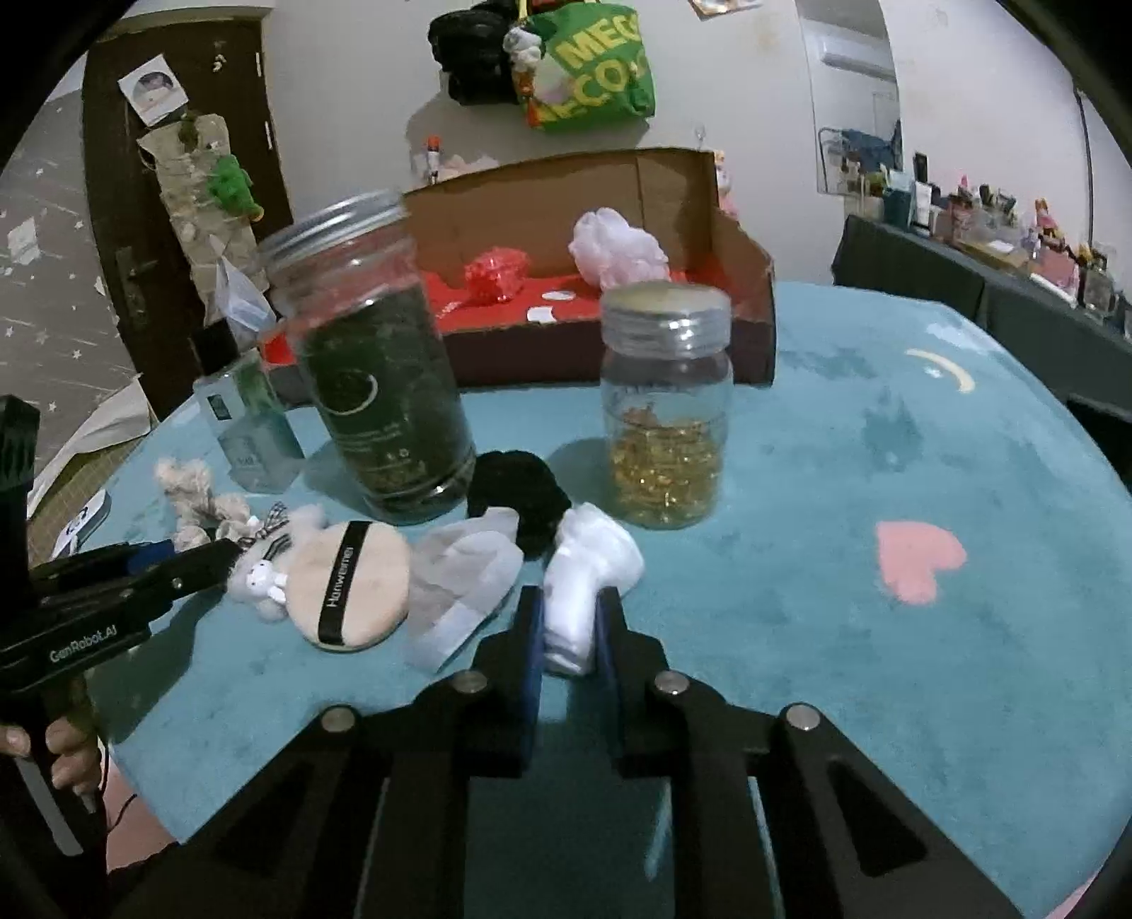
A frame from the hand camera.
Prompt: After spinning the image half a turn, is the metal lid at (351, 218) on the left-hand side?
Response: no

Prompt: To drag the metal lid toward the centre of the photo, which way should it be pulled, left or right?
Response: right

